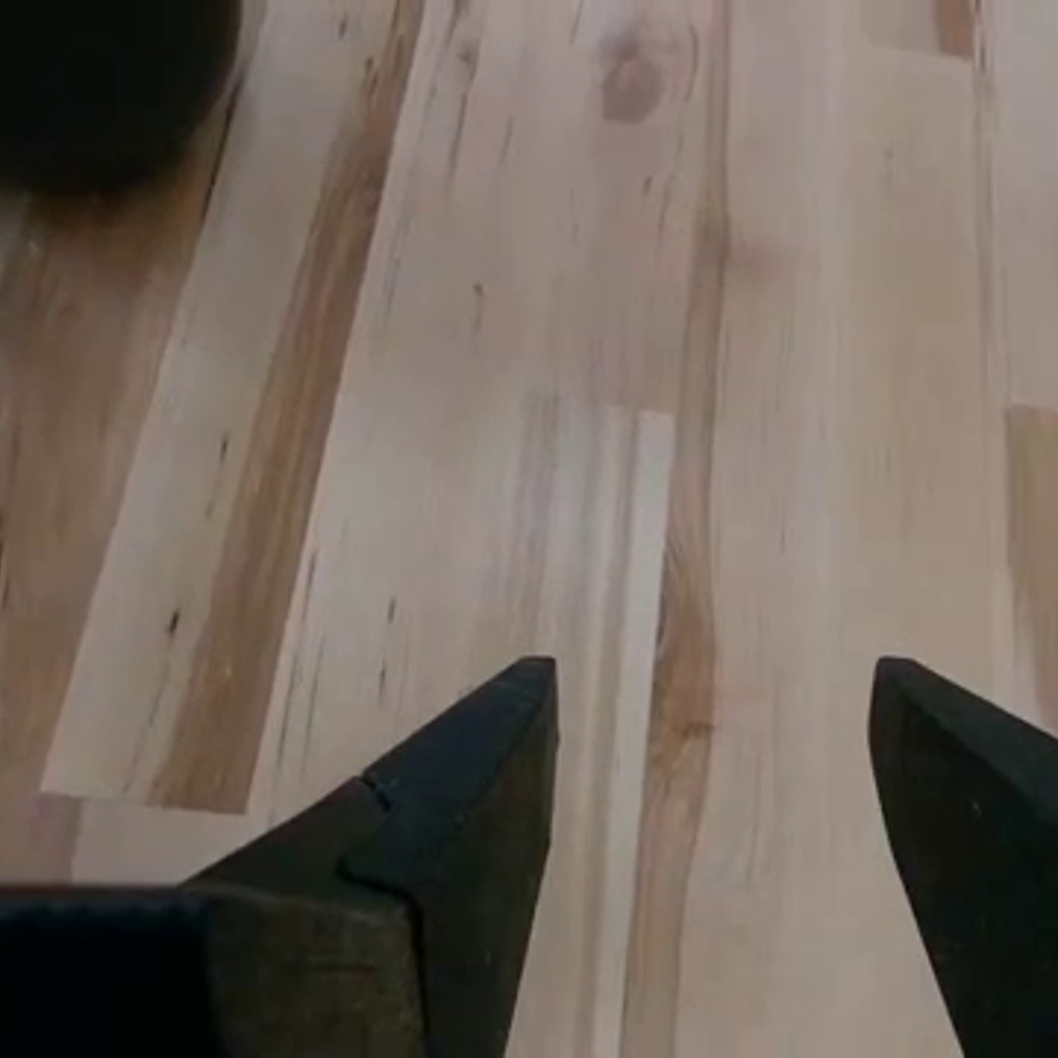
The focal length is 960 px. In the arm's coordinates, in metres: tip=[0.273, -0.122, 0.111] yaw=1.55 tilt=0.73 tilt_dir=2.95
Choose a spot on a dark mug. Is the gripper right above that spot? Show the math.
Dark mug: pixel (51, 92)
Where the gripper would land: (607, 807)
Offset right in the image ~ -0.132 m
Offset up in the image ~ 0.146 m
Image right, in the arm's axes = (cos(yaw), sin(yaw)) = (cos(1.55), sin(1.55)) = (0.021, 1.000)
Image up, in the arm's axes = (-sin(yaw), cos(yaw)) = (-1.000, 0.021)
Move = offset right * image right + offset up * image up = -0.132 * (0.021, 1.000) + 0.146 * (-1.000, 0.021) = (-0.149, -0.129) m
New position = tip + move = (0.273, -0.122) + (-0.149, -0.129) = (0.124, -0.251) m
Length of the move = sqrt((-0.149)**2 + (-0.129)**2) = 0.197 m
Lined up (within 0.02 m)? 0.197 >= 0.02, so no
